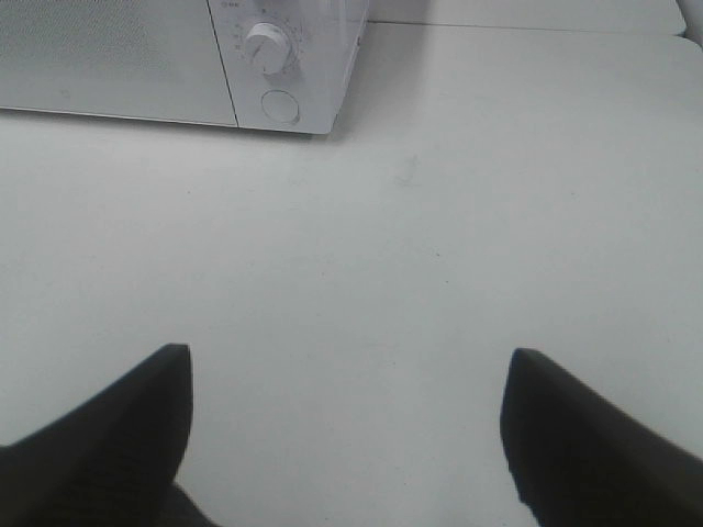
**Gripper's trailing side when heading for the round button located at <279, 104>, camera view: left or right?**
Right

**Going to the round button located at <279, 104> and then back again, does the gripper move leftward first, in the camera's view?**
Yes

